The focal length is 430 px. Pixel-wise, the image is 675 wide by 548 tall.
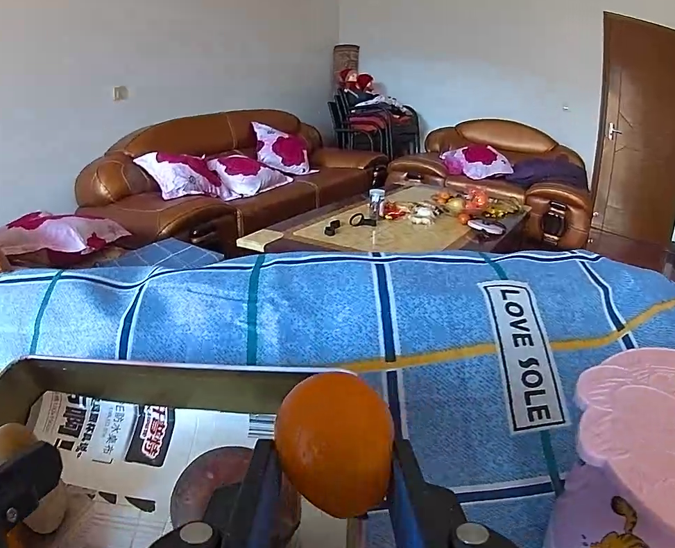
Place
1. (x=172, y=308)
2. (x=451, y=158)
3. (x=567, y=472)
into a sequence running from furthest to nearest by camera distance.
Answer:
(x=451, y=158) → (x=172, y=308) → (x=567, y=472)

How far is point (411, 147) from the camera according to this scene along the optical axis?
12.952 feet

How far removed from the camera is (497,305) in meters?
0.244

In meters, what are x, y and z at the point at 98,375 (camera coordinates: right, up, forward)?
(-0.131, -0.051, 0.201)

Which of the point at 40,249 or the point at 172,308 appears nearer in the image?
the point at 172,308

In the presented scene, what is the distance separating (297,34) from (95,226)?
3.053 m

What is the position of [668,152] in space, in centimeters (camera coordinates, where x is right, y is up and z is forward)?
(301.4, 126.6, 294.7)

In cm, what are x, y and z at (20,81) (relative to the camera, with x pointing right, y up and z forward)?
(-172.7, 117.3, 171.7)

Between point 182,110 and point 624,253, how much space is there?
365.8 cm

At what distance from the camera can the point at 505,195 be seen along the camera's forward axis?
2788 millimetres

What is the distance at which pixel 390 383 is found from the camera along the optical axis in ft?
0.735

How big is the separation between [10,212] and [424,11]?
388.5cm

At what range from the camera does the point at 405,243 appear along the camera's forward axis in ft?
4.789

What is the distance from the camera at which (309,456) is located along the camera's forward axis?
0.097 m

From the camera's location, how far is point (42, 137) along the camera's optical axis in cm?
194.1

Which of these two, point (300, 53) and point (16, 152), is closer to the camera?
point (16, 152)

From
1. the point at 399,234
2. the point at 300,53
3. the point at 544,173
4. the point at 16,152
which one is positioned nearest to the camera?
the point at 399,234

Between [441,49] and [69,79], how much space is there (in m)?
3.221

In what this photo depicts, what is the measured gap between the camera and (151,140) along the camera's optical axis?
236.7cm

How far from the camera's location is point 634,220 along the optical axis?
331.8 centimetres

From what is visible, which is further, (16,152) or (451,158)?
(451,158)

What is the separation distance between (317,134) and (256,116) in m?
0.692

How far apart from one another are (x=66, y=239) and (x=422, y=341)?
1371 mm
